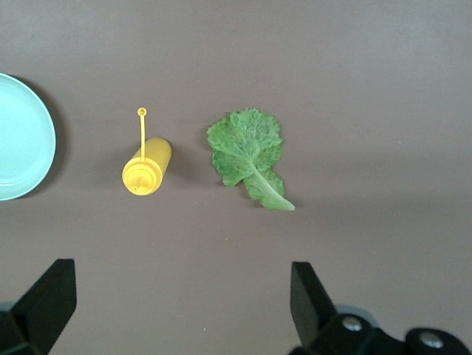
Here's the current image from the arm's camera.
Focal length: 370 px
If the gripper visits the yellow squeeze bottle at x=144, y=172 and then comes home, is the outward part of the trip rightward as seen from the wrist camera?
no

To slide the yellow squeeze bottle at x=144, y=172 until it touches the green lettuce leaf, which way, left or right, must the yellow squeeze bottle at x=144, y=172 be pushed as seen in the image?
right

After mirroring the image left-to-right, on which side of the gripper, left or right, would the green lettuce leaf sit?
left

